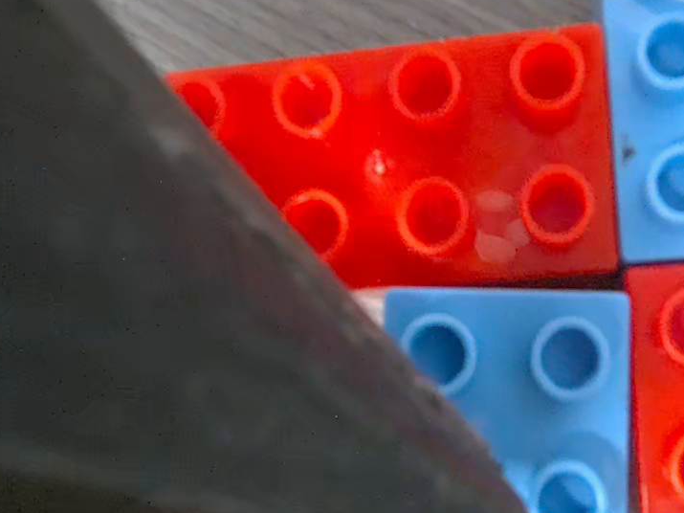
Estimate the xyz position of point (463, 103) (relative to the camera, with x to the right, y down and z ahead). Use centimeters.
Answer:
(1.5, -1.7, 7.9)

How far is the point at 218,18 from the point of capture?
0.489 feet

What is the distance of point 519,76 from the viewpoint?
0.247ft

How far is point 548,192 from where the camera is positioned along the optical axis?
76 mm

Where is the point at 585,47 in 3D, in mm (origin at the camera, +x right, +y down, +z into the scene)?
(30, -24, 76)

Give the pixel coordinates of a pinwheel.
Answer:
[622,273]

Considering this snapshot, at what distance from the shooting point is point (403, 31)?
134mm

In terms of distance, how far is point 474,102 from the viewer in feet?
0.262

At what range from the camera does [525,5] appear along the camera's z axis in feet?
0.412

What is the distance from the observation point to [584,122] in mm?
75

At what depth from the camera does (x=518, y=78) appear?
0.075m
